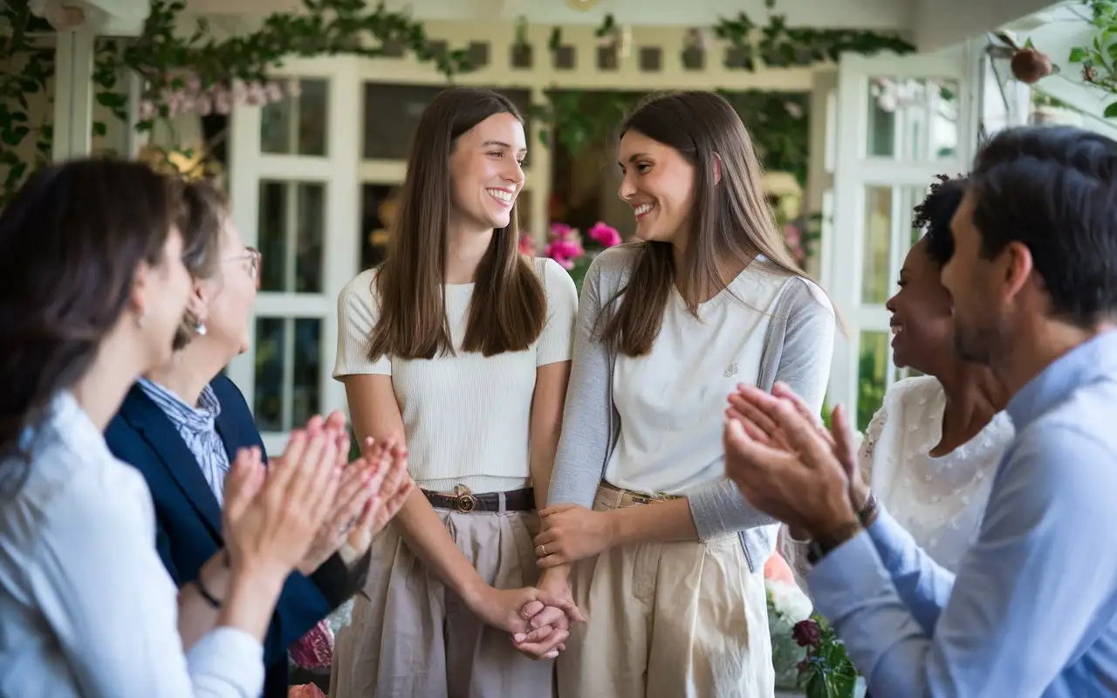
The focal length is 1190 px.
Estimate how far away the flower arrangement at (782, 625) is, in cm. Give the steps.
Endpoints: (778, 552), (792, 690)
Real size: about 38.2 cm
Apparent size = sqrt((792 - 778)^2 + (690 - 552)^2) = 139 px
Depth = focal length * real size / apparent size = 1190 * 38.2 / 139 = 327.0 cm
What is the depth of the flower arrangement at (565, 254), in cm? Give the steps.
Endpoints: (519, 241), (621, 241)
Real size: about 33.8 cm
Apparent size = 621 - 519 = 102 px
Depth = focal length * real size / apparent size = 1190 * 33.8 / 102 = 394.3 cm
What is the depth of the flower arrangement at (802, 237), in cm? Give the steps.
Endpoints: (804, 214), (804, 269)
Real size: about 29.3 cm
Apparent size = 269 - 214 = 55 px
Depth = focal length * real size / apparent size = 1190 * 29.3 / 55 = 633.9 cm
